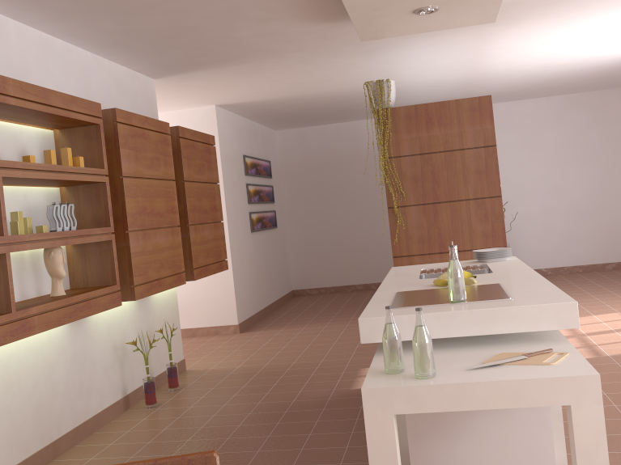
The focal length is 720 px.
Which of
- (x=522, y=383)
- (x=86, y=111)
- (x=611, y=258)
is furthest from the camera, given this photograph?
(x=611, y=258)

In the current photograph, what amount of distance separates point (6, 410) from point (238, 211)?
15.7 ft

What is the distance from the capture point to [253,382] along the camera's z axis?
5.42 m

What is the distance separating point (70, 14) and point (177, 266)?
1.92 metres

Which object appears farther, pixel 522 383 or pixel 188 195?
pixel 188 195

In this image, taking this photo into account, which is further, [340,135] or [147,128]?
[340,135]

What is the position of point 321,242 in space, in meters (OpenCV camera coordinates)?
(0.16, 0.14, 10.67)

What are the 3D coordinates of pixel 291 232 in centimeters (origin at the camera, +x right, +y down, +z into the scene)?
(-28, 0, 1075)

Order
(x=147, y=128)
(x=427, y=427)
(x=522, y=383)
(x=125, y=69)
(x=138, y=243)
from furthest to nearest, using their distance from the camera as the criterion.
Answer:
(x=125, y=69)
(x=147, y=128)
(x=138, y=243)
(x=427, y=427)
(x=522, y=383)

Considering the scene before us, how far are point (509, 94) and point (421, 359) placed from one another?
765 centimetres

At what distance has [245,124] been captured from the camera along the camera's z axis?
8.99 meters

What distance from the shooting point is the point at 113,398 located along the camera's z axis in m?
4.84

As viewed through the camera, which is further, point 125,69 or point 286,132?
point 286,132

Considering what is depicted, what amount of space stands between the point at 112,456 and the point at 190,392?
133cm

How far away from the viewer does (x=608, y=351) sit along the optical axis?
17.2 ft

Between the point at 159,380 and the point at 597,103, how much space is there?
24.1 ft

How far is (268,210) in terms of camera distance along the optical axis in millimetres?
9737

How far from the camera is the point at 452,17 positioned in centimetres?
448

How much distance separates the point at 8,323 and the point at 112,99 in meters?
2.49

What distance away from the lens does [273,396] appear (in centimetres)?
495

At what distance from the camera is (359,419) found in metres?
4.22

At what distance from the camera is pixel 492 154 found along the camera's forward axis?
18.4ft

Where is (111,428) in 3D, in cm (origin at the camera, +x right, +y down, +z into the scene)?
(-126, 124, 458)
